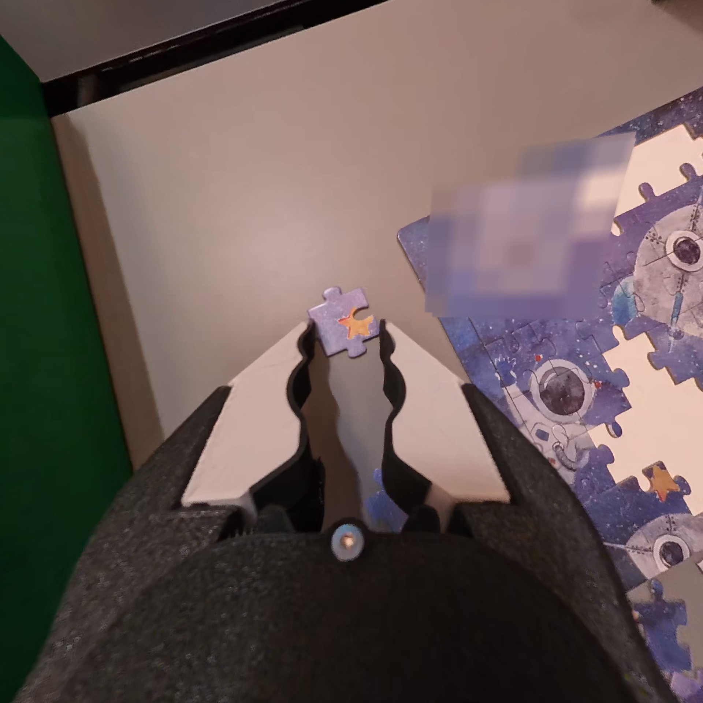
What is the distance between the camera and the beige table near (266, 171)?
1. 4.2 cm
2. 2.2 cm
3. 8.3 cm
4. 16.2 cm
4. 16.2 cm
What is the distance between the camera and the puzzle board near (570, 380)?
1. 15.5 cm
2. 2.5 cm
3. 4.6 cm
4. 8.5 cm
1. 15.5 cm
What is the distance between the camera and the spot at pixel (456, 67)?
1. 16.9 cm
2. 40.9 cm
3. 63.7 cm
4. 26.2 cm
1. 16.9 cm
